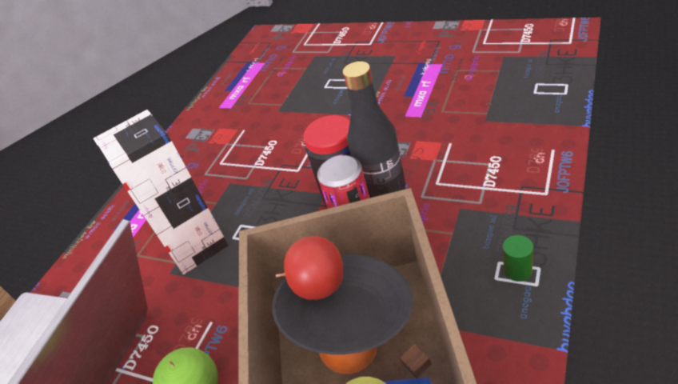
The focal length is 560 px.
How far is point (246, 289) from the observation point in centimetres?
57.2

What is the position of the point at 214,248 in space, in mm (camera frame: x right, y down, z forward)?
(-173, 79, 779)

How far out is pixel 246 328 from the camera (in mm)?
537

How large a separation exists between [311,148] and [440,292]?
0.285 metres

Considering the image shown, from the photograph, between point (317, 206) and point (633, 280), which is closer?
point (317, 206)

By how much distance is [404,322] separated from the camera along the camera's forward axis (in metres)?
0.538

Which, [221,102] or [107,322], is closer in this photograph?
[107,322]

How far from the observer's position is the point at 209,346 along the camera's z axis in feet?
2.226

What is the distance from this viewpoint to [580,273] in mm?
1518

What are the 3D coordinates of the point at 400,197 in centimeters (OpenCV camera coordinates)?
(6.9, 0.6, 61.9)

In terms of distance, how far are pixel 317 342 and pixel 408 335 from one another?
0.133 m

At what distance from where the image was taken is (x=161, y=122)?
2.537 m

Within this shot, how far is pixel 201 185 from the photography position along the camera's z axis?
0.905 metres

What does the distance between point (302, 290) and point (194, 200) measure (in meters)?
0.238

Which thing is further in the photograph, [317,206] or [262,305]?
[317,206]

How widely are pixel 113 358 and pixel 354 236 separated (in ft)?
1.050

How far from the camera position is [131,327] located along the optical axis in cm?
69.0
